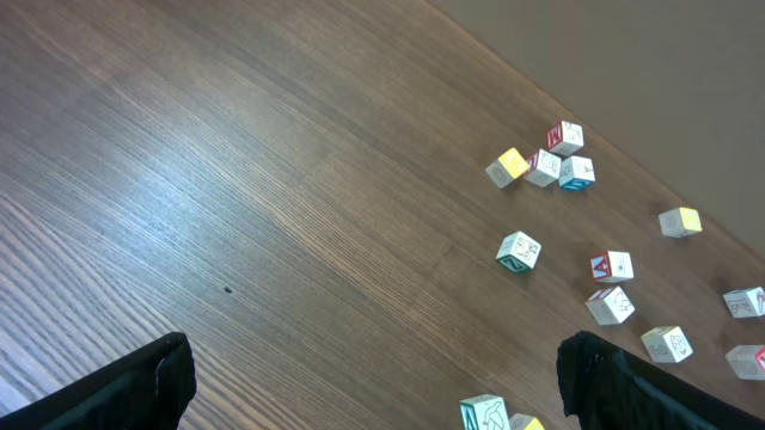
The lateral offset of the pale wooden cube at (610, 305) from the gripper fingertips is 24.4 centimeters to the right.
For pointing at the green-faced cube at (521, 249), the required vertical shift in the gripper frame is down.
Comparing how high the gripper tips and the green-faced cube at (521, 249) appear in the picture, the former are lower.
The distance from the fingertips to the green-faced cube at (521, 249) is 34.2 centimeters.
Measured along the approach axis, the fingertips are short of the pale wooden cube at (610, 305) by 25.8 centimeters.
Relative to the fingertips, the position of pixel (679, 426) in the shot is lower.
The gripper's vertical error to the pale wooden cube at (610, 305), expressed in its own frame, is 19.5 centimeters down.
